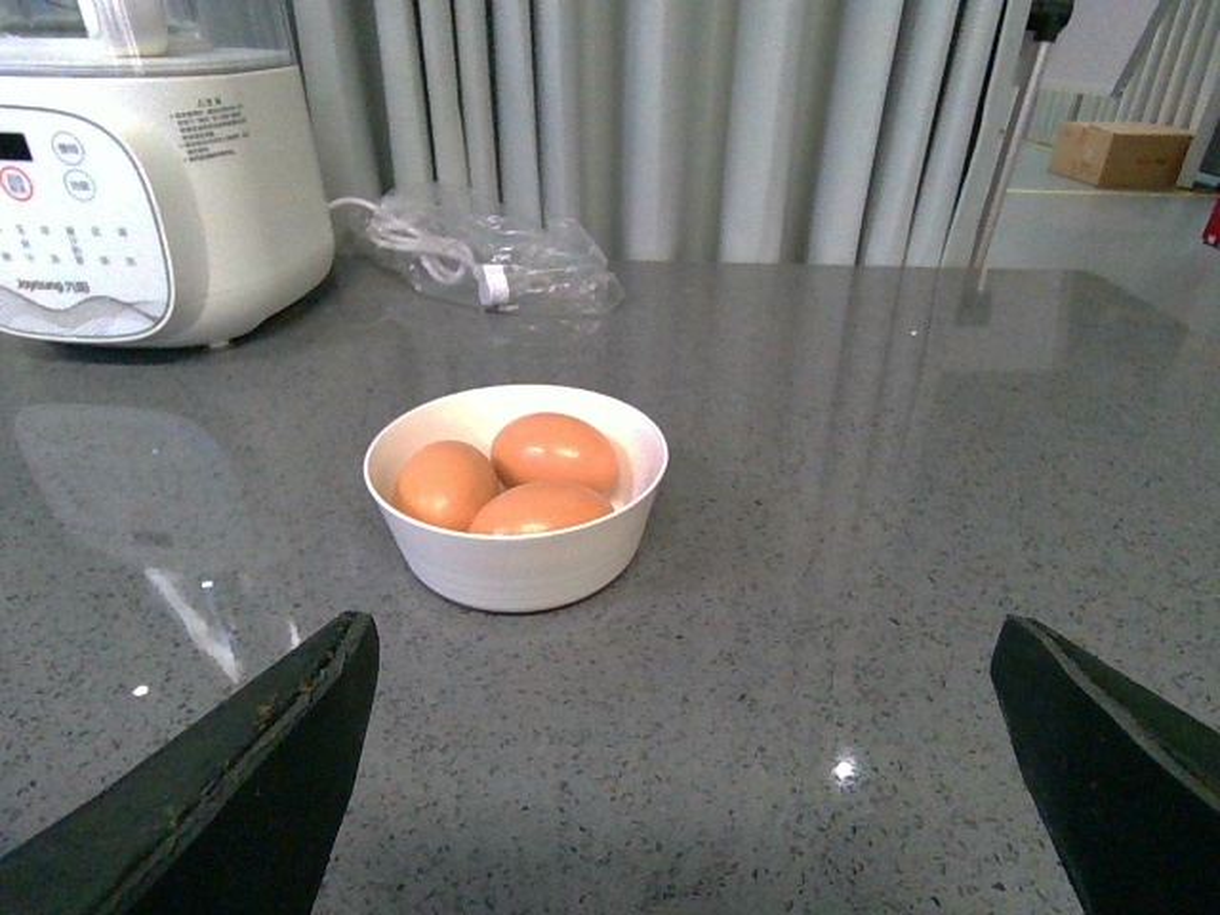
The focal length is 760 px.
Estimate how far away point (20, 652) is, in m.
0.268
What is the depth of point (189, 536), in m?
0.330
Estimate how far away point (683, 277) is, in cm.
66.3
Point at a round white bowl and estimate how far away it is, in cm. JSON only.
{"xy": [527, 572], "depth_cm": 26.4}
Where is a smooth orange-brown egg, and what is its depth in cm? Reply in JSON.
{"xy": [540, 447], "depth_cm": 32.2}
